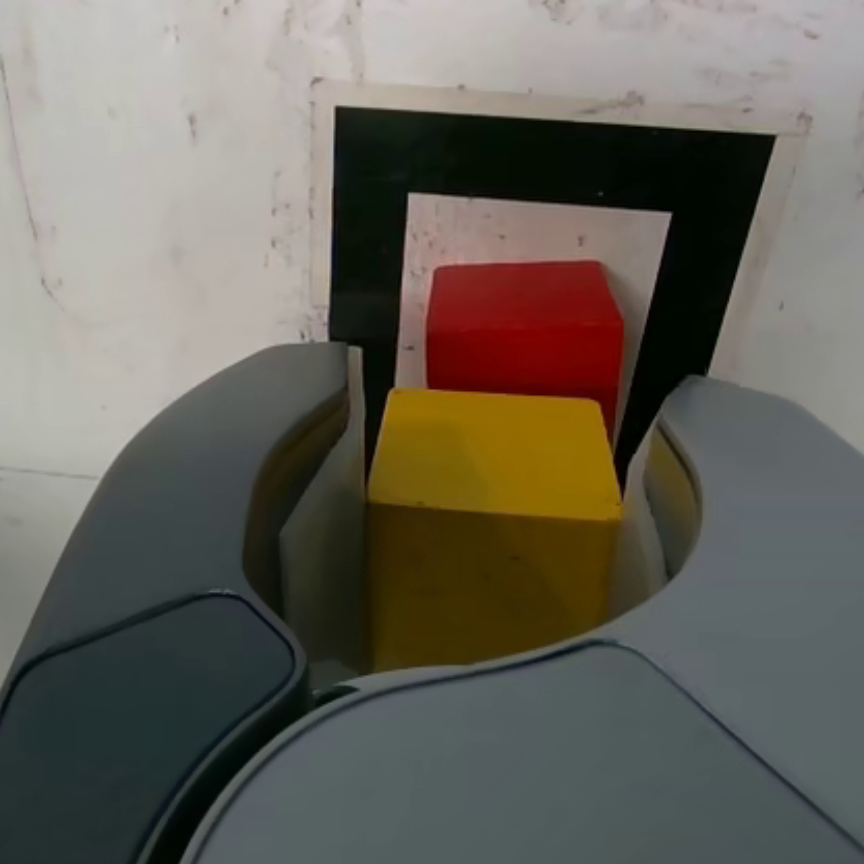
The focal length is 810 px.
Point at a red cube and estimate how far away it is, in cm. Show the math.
Location: (527, 328)
Endpoints: (425, 338), (623, 349)
Size in the image = sqrt((623 - 425)**2 + (349 - 338)**2) = 198 px
Real size ~ 3.8 cm
Depth = focal length * real size / size in the image = 810 * 3.8 / 198 = 15.5 cm
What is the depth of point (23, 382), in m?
0.232
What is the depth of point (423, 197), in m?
0.190
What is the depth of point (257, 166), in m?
0.191
